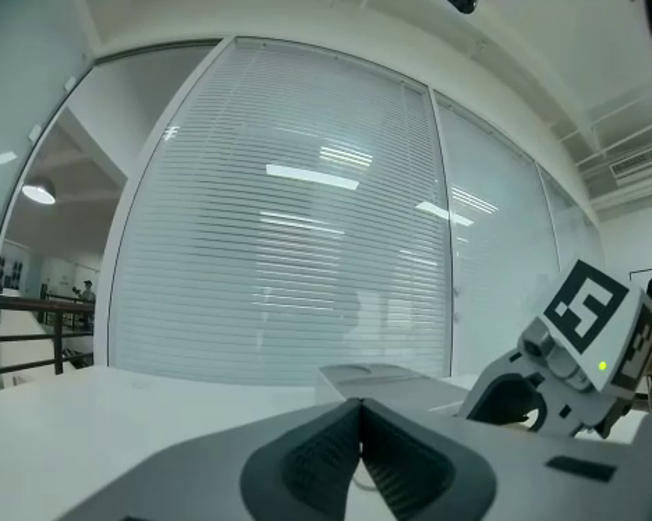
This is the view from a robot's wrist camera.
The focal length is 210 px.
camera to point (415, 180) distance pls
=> 750 mm.
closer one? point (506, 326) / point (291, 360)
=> Point (291, 360).
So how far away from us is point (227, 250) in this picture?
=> 561 mm.
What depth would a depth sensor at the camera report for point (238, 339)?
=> 511 mm.
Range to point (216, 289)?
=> 531 mm.
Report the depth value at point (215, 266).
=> 544 mm.
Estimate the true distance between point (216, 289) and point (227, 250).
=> 108 mm.
